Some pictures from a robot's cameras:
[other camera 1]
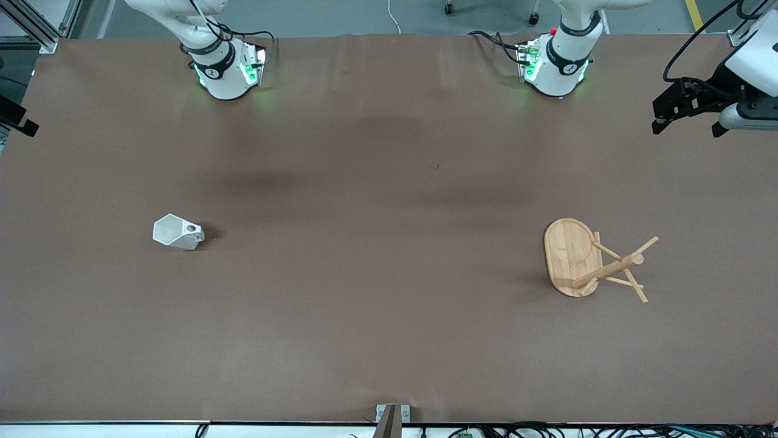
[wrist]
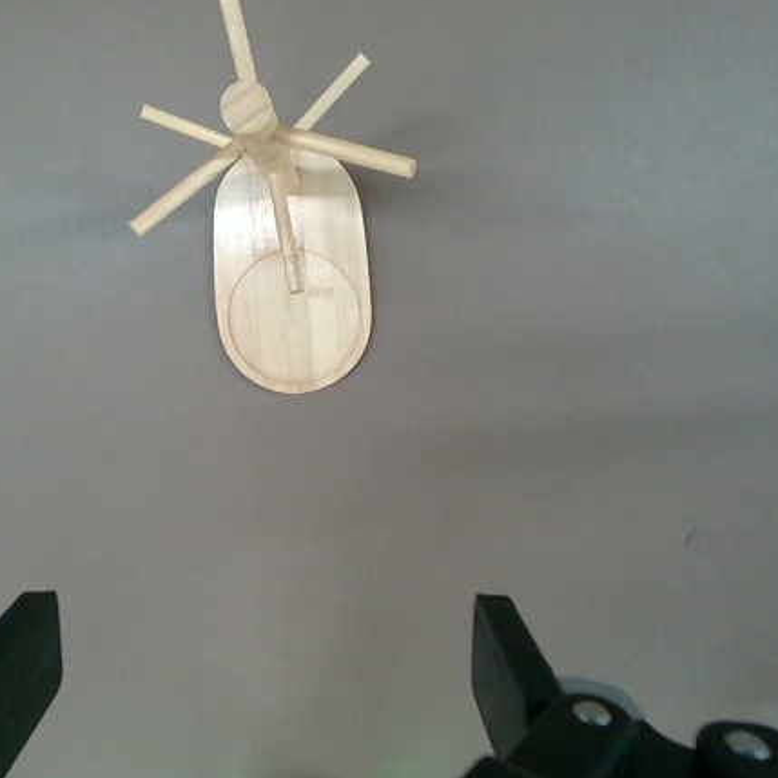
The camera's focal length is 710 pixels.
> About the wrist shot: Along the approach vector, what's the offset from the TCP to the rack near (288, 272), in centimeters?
29.9 cm.
